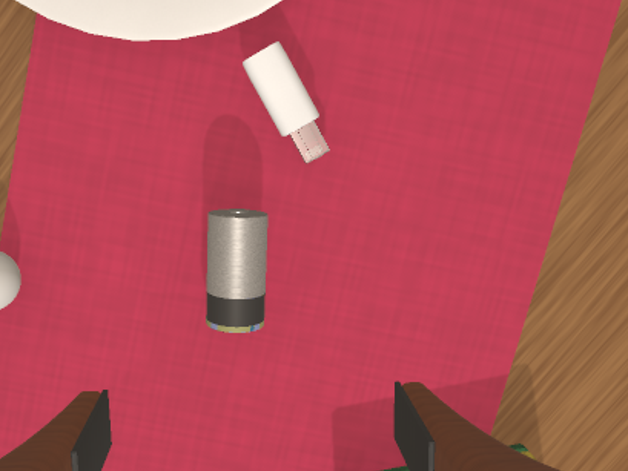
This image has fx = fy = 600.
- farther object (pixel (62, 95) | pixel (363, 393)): pixel (363, 393)
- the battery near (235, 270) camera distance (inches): 10
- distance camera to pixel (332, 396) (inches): 11
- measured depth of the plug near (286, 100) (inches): 10
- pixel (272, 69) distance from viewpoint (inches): 10
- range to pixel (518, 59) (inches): 11
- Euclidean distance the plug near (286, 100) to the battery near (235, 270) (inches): 3
